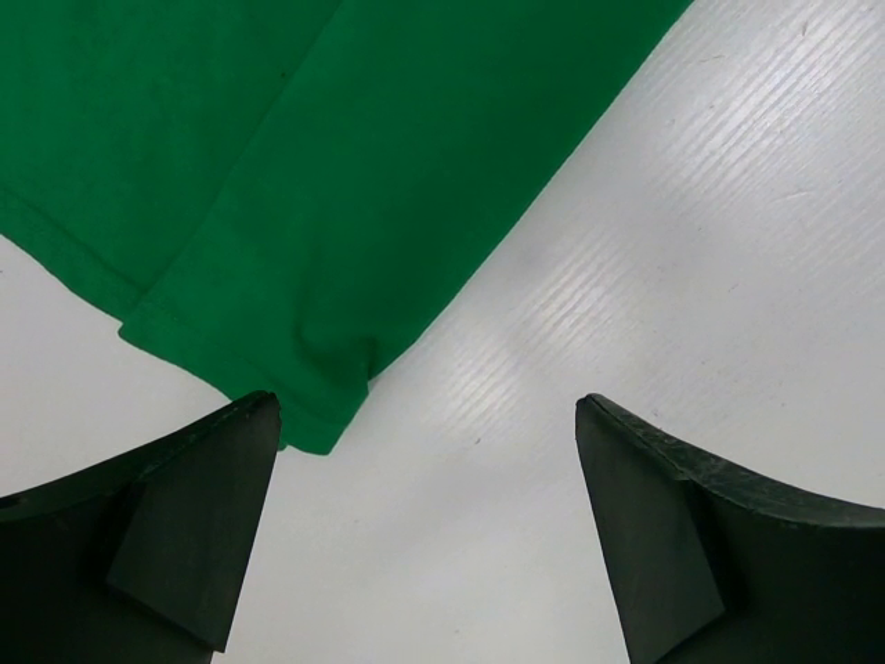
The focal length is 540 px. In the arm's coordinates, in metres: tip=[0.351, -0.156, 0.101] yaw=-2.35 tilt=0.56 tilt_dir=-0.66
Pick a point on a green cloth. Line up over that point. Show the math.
Green cloth: at (271, 180)
Spot straight below the gripper: (447, 313)
Offset right in the picture ≈ -0.068 m
Offset up in the picture ≈ 0.054 m
Picture right, in the arm's axes = (cos(yaw), sin(yaw)) = (cos(-2.35), sin(-2.35)) = (-0.703, -0.711)
Picture up, in the arm's axes = (-sin(yaw), cos(yaw)) = (0.711, -0.703)
Move = offset right · picture right + offset up · picture up = -0.068 · (-0.703, -0.711) + 0.054 · (0.711, -0.703) = (0.086, 0.010) m
Goal = tip + move = (0.351, -0.156) + (0.086, 0.010) = (0.437, -0.146) m
Length of the move = √(0.086² + 0.010²) = 0.087 m
Lined up before moving (within 0.02 m)? 0.087 ≥ 0.02, so no
